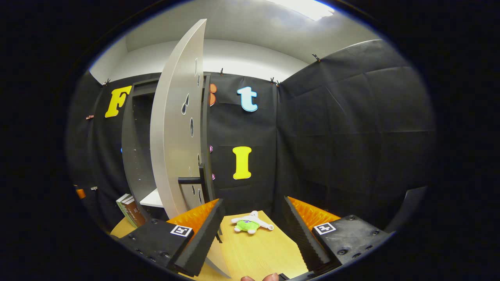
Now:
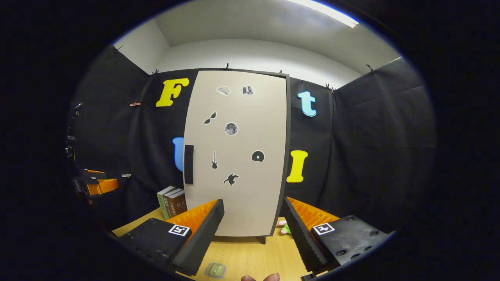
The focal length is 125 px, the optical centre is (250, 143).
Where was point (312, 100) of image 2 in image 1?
[253, 95]
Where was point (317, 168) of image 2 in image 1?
[264, 162]
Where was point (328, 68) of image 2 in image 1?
[276, 62]
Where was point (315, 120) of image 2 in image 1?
[256, 114]
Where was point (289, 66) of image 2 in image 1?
[232, 63]
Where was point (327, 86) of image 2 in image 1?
[272, 79]
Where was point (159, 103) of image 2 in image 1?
[107, 113]
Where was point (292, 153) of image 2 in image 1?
[234, 149]
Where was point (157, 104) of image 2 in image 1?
[106, 115]
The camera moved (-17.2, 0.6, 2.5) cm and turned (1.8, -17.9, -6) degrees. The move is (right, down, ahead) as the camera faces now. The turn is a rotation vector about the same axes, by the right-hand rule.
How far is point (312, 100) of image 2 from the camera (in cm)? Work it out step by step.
Match in image 1: (253, 95)
Lens distortion: too large to triangulate
Depth ~ 103.7 cm
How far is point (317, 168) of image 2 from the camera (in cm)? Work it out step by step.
Match in image 1: (264, 162)
Lens distortion: too large to triangulate
Depth ~ 108.2 cm
